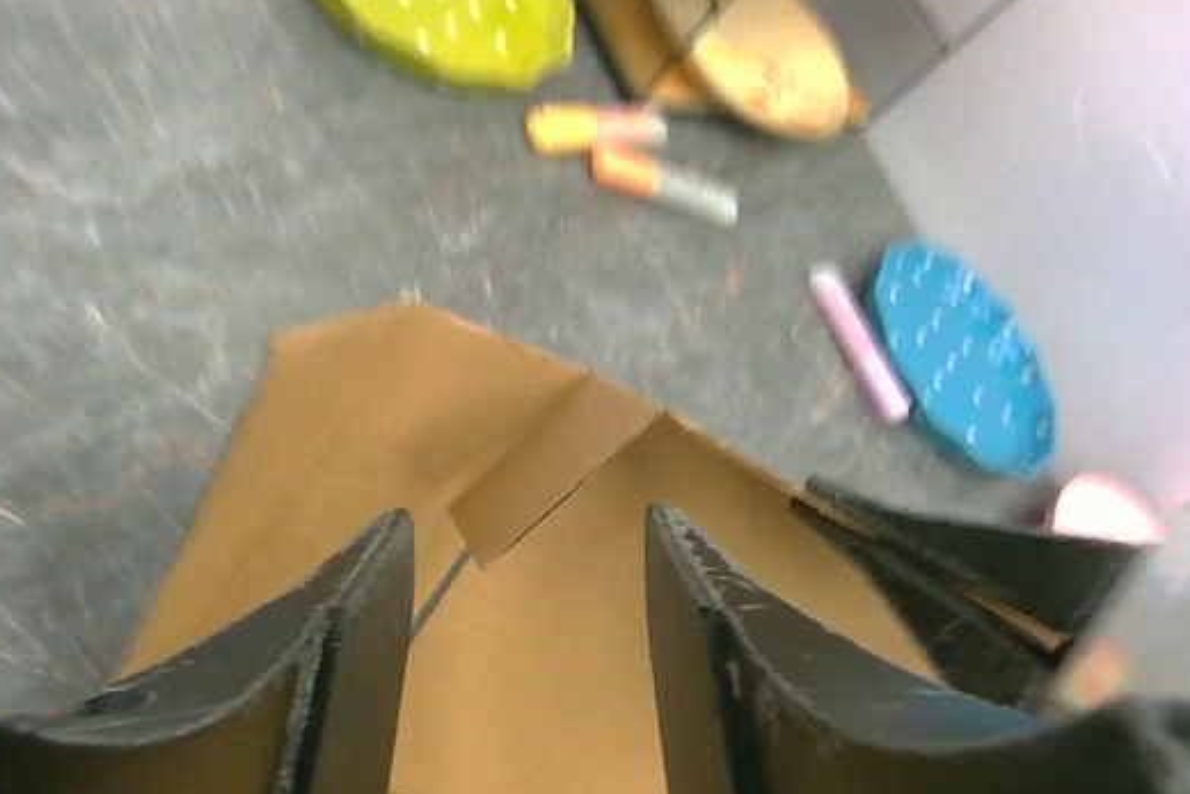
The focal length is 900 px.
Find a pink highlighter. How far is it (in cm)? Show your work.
Position in the image: (831, 291)
Opposite edges: (817, 269), (900, 419)
Apparent span = √((900 − 817)² + (419 − 269)²) = 171 px
Actual span ≈ 12.0 cm
Depth = focal length × actual span ÷ apparent span = 900 × 12.0 ÷ 171 = 63.2 cm
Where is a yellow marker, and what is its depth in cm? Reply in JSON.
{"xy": [561, 129], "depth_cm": 54.2}
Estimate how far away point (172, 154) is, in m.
0.408
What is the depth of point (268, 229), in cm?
41.8
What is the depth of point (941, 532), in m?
0.221
